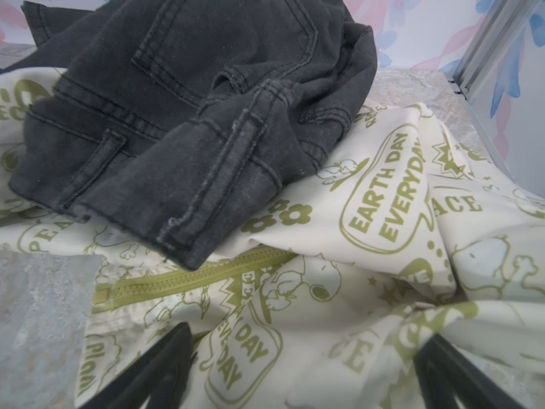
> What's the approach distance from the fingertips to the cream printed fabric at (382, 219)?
About 3.1 cm
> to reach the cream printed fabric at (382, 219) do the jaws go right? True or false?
True
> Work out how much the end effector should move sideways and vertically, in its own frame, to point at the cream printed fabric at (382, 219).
Right: 3.8 cm, up: 3.3 cm
